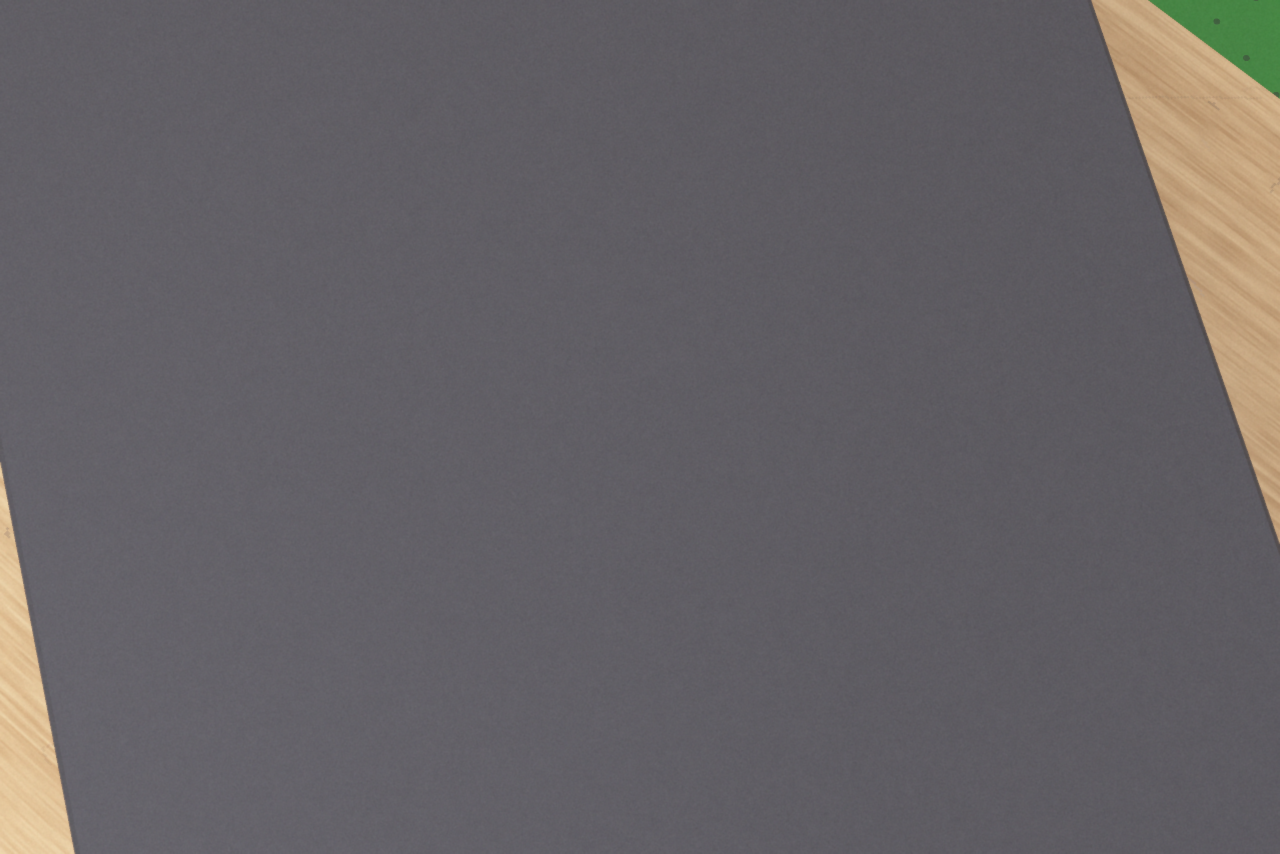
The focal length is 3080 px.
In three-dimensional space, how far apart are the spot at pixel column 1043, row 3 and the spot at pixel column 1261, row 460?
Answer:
89 millimeters
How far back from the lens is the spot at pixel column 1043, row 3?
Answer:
431 millimeters
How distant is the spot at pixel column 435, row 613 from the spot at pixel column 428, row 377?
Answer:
33 millimeters
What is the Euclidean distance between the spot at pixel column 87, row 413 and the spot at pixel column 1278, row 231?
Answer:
196 millimeters
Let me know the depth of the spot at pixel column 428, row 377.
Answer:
409 millimeters
